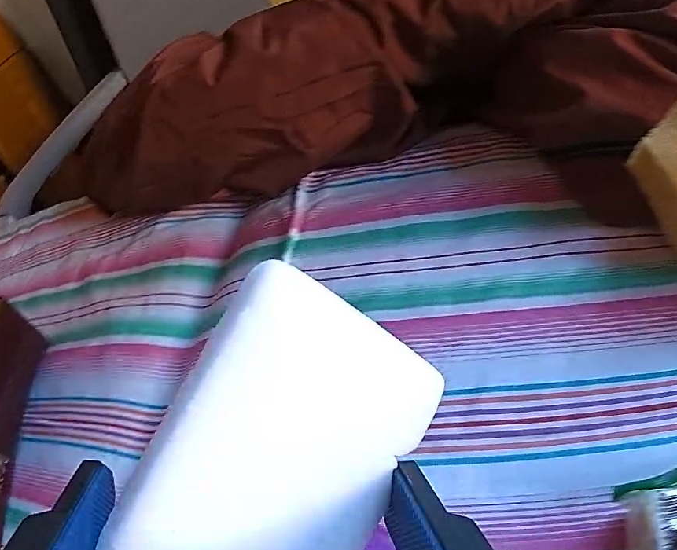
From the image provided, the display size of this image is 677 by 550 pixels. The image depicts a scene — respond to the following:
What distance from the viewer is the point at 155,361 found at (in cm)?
26.2

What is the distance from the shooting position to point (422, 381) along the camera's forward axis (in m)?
0.119

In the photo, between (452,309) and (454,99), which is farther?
(454,99)

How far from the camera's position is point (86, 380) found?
0.263 metres

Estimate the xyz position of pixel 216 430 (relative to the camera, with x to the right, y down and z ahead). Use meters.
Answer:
(-0.025, 0.033, 0.096)

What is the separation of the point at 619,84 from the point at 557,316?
0.139 m

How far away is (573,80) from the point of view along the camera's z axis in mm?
235

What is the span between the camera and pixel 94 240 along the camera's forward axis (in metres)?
0.380

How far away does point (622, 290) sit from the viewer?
0.658ft

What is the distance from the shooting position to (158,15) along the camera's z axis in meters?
0.835

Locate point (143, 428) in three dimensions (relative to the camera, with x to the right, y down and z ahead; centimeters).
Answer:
(-10.2, 8.2, 23.3)

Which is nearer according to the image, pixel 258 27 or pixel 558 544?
pixel 558 544

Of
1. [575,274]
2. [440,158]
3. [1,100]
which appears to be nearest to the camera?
[575,274]

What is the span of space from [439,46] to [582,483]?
24.6cm

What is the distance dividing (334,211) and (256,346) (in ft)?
0.654

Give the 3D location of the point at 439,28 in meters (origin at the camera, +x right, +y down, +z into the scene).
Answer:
(0.067, -0.149, 0.262)

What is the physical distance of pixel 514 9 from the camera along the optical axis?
0.247 metres

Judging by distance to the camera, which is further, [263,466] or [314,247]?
[314,247]

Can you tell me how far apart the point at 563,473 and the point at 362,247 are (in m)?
0.158

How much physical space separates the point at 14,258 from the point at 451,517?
53.2 cm

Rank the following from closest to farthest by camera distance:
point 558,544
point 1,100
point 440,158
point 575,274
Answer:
point 558,544, point 575,274, point 440,158, point 1,100

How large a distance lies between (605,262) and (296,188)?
199 millimetres

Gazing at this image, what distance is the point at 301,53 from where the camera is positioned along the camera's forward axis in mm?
261
